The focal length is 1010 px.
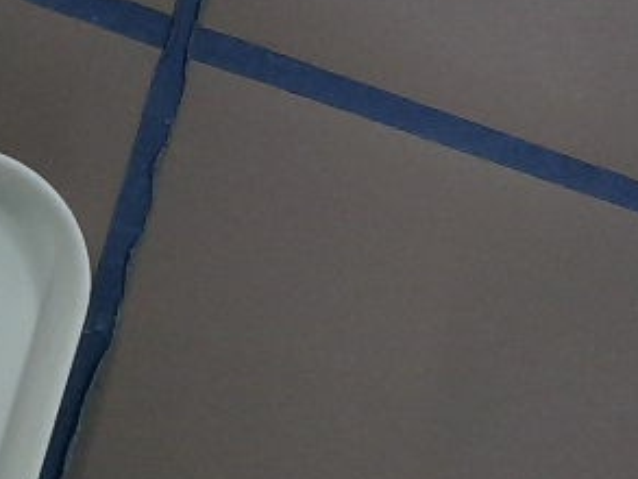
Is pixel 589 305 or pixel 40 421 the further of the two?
pixel 589 305

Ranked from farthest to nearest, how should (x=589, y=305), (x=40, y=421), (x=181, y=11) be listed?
1. (x=589, y=305)
2. (x=181, y=11)
3. (x=40, y=421)

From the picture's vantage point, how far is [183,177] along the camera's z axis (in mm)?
282

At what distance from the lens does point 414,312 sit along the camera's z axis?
0.30 m

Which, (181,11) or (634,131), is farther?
(634,131)

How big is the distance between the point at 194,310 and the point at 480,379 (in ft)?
0.30

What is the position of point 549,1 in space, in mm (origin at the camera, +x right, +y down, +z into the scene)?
(73, -75, 324)

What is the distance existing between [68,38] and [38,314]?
0.248 feet

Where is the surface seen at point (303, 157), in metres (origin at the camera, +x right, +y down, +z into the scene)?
(-0.005, -0.024, 0.294)

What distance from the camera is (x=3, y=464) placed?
0.26 metres

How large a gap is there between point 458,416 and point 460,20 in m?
0.12

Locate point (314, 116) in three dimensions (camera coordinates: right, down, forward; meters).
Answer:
(-0.001, -0.036, 0.296)

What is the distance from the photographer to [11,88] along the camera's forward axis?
0.876 ft

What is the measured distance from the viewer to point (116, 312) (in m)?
0.27

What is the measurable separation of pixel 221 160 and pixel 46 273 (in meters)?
0.06

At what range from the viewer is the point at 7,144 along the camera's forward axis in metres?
0.27

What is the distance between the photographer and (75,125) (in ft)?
0.89

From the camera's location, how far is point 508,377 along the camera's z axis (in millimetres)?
314

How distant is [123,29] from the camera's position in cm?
27.8

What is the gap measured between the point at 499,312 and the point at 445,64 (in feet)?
0.26

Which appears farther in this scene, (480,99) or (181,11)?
(480,99)

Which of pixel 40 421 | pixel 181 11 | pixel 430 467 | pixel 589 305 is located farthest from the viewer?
pixel 589 305
